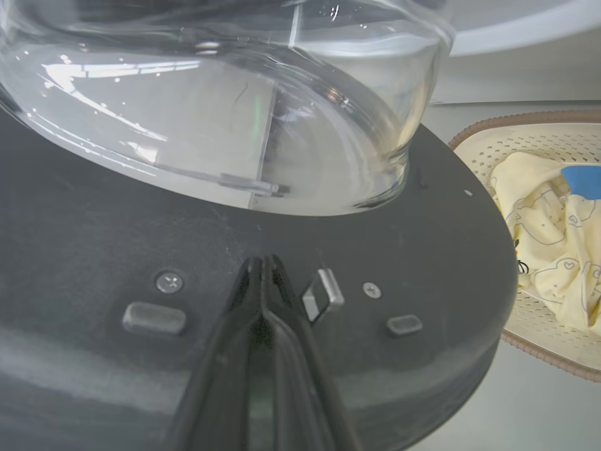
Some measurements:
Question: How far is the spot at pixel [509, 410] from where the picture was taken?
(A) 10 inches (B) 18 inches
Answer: B

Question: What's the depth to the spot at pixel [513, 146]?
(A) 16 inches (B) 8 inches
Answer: A

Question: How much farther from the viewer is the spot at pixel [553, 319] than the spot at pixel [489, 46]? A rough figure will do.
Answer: 3 inches

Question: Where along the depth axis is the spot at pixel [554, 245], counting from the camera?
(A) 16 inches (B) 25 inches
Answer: A

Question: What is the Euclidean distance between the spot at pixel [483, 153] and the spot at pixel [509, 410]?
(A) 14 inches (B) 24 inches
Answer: A

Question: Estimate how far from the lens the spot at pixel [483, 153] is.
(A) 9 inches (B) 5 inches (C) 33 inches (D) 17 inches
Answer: D

